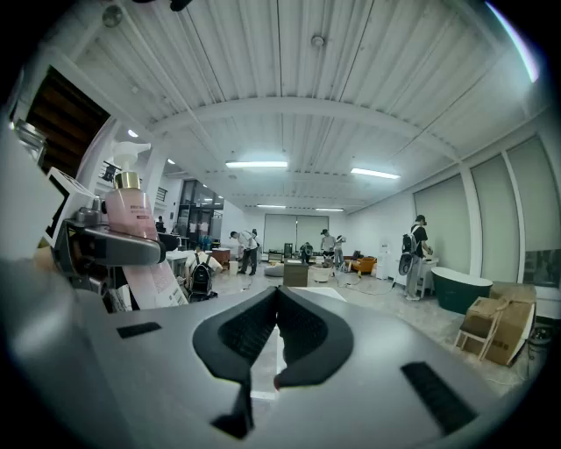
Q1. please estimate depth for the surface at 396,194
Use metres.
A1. 3.267

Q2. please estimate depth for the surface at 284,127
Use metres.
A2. 1.798

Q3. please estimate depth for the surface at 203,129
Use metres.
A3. 1.564

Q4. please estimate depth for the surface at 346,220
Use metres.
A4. 6.105

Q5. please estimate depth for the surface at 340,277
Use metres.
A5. 4.064

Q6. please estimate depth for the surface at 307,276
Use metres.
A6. 2.451

